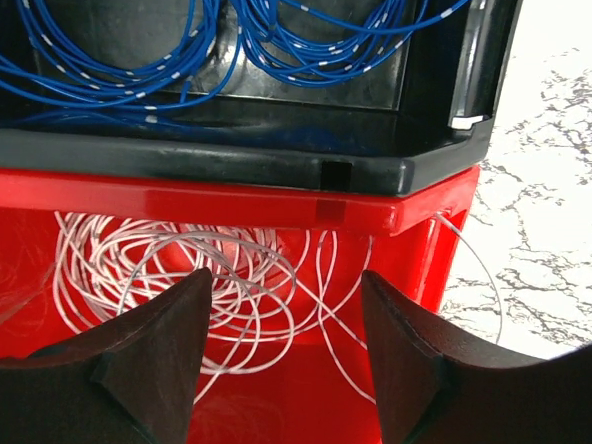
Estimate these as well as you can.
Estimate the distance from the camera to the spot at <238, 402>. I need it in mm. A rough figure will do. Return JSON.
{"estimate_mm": 174}

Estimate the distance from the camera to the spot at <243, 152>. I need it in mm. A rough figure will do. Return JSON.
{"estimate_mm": 89}

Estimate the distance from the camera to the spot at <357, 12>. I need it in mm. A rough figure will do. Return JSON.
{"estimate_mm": 143}

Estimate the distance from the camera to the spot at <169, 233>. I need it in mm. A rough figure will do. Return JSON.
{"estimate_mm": 171}

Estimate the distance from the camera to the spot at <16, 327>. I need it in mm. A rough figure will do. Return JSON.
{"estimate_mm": 157}

